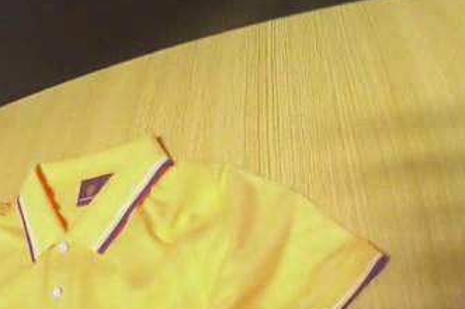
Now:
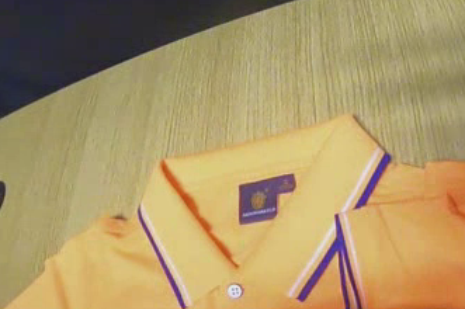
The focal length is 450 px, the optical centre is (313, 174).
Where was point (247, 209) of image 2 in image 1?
[83, 196]
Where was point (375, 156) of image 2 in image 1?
[159, 162]
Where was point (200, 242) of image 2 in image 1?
[51, 217]
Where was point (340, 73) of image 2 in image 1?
[160, 108]
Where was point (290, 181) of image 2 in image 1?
[110, 178]
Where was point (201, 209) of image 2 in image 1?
[56, 196]
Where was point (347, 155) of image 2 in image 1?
[143, 161]
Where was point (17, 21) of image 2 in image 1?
out of view
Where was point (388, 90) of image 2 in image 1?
[184, 119]
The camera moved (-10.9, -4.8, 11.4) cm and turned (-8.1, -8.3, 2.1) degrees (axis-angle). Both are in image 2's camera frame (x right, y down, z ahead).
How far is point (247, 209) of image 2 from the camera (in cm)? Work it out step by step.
Same point in image 1: (83, 196)
Lens distortion: too large to triangulate
Depth by eye ≈ 26.8 cm
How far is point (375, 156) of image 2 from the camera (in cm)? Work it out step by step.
Same point in image 1: (159, 162)
Lens distortion: too large to triangulate
Depth by eye ≈ 25.0 cm
